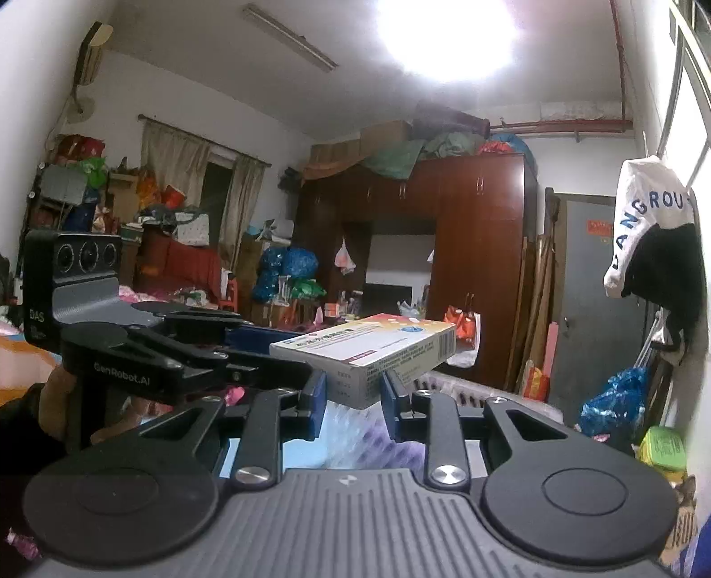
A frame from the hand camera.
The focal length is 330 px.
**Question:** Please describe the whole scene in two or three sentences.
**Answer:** A black gripper holds a small printed box in the foreground, while a second, hand-held gripper device is visible on the left. Behind them is a cluttered room with white walls, plastic bags, curtains and large wooden cabinetry. A bright light shines from the ceiling.

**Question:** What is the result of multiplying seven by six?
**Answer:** Seven multiplied by six is forty-two.

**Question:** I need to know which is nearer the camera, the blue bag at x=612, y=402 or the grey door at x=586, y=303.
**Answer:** Between the blue bag at x=612, y=402 and the grey door at x=586, y=303, the one that comes first in depth is the blue bag.

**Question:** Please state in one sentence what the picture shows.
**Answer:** The picture shows a small box held by a black gripper in a cluttered, brightly lit room, with another hand-held gripper alongside it.

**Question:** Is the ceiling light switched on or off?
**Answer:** The ceiling light is switched on.

